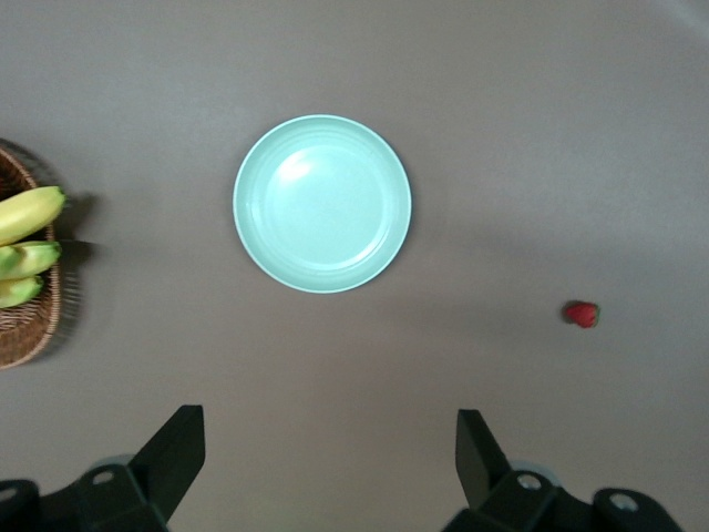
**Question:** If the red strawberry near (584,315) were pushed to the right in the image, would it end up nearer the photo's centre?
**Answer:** No.

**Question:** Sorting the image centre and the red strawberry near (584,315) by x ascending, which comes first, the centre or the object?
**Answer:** The centre.

